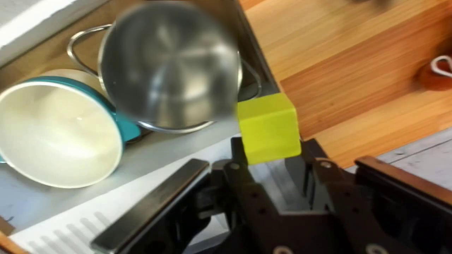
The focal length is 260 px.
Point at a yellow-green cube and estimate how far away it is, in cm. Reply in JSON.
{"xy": [270, 131], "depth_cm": 13.5}
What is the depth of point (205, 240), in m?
0.283
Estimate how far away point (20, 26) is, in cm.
20.5
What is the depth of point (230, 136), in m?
0.233
